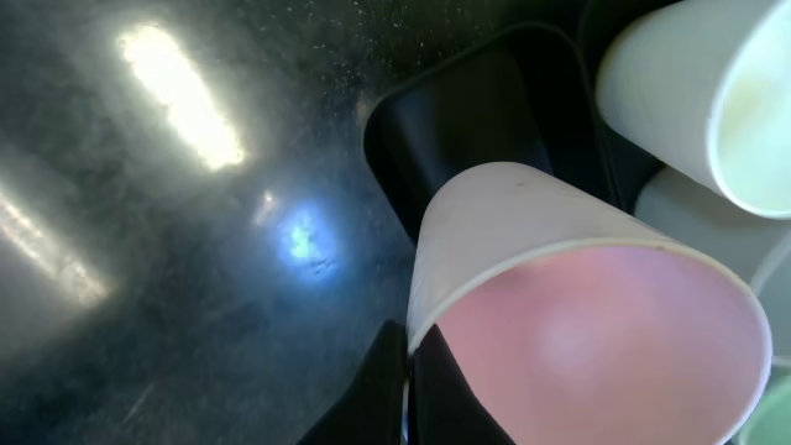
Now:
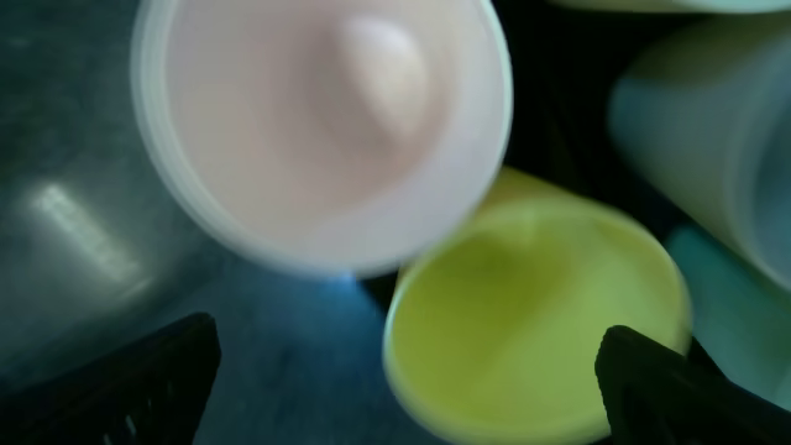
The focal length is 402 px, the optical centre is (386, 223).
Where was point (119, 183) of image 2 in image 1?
[222, 232]
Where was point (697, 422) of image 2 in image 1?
on the gripper
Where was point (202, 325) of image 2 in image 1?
on the gripper
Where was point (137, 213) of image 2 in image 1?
[235, 258]
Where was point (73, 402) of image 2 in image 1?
on the gripper
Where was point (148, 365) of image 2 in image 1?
on the gripper
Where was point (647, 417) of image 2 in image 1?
on the gripper
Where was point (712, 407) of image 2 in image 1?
on the gripper
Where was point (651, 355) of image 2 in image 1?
on the gripper
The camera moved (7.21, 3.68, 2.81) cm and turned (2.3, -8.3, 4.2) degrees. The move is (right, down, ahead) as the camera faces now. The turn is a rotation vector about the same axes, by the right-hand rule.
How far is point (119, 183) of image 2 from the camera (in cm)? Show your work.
In image 1: (222, 232)
Lens distortion: small
With the camera's turn undone = (222, 232) rotated by (-2.3, 8.3, -4.2) degrees = (288, 257)
Parallax in x = 288 - 119 = 169 px
Pixels from centre = 288 - 386 = -98 px
Depth = (focal length × move right - pixels from centre × move ahead) / parallax = (402 × 7.21 - (-98) × 2.81) / 169 = (2898.42 - (-275.38)) / 169 = 3173.8 / 169 = 18.8 cm
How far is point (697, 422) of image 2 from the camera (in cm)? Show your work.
In image 1: it moves with the camera, so can't triangulate
Depth by eye ≈ 6.8 cm
